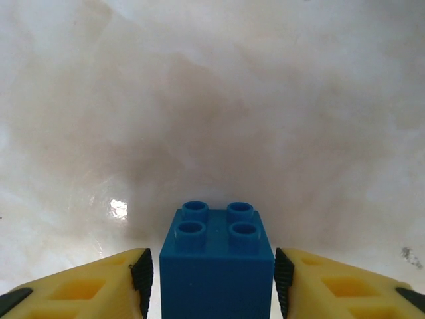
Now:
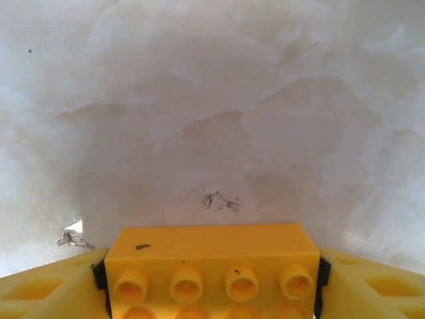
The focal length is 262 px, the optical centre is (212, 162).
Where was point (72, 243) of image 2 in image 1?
[406, 258]
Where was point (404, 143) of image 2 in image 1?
out of view
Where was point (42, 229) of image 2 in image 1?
[389, 239]
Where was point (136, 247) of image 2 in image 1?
moved
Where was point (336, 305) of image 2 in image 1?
on the gripper
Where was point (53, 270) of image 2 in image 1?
on the gripper
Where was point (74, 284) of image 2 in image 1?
on the gripper
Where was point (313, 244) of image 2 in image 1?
moved
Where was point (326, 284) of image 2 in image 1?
on the gripper
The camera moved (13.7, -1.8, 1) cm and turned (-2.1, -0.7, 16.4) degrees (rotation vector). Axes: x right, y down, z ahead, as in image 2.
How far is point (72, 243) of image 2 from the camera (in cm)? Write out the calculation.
Same point in image 1: (406, 258)
Lens distortion: small
With the camera's turn undone = (406, 258) rotated by (2.1, 0.7, -16.4) degrees = (427, 189)
Shift in x = 427 - 72 = 355 px
Pixels from centre = 427 - 212 = 215 px
Depth = (focal length * move right - pixels from centre * move ahead) / shift = (262 * 13.7 - 215 * 1) / 355 = (3589.4 - 215) / 355 = 3374.4 / 355 = 9.5 cm
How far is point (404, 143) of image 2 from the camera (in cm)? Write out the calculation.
Same point in image 1: out of view, so can't triangulate
Estimated depth ~ 8.8 cm
